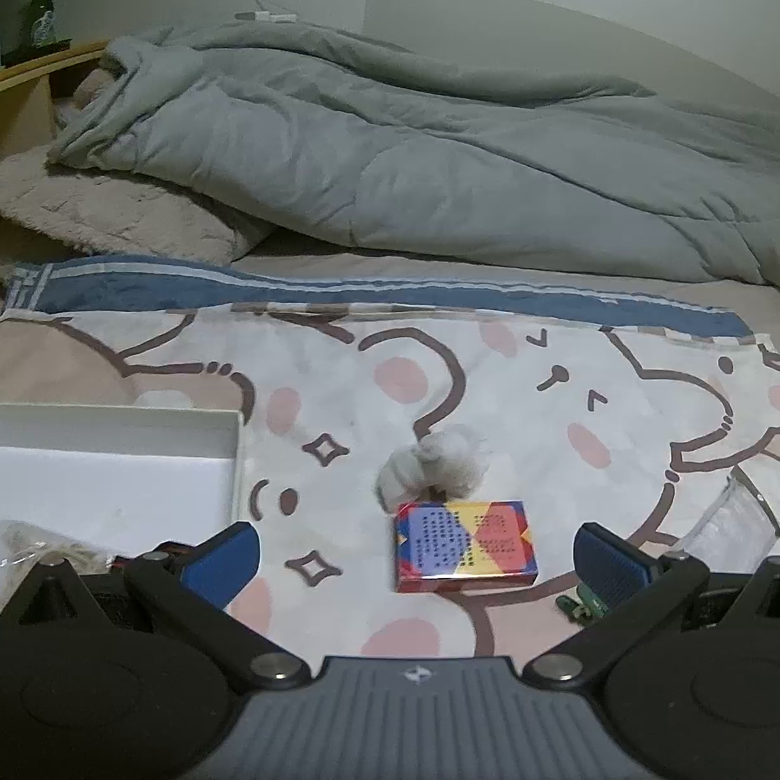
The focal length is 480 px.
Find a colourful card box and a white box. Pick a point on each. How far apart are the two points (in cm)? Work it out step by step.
Colourful card box: at (461, 545), depth ≈ 30.6 cm
White box: at (128, 481), depth ≈ 32.3 cm
Offset in the image plane ≈ 25.7 cm
Depth offset = 32.3 - 30.6 = 1.7 cm
Distance = √(offset in the image plane² + depth offset²) = √(25.7² + 1.7²) = 25.8 cm
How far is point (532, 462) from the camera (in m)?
0.375
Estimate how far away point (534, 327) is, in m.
0.460
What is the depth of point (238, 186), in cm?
50.2
